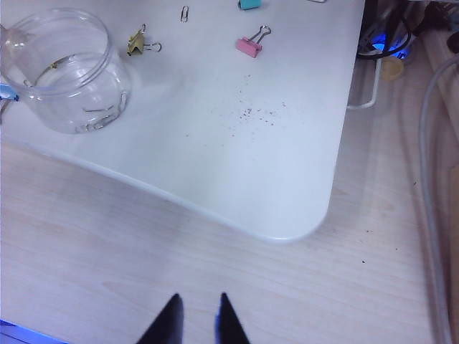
relative to the blue clip at column 5, row 96, is the pink clip at column 246, row 44 left or right in the picture?
[a] right
[b] left

a

To get the blue clip at column 5, row 96 onto the pink clip at column 246, row 44, is the required image direction down or up?
[a] up
[b] down

a

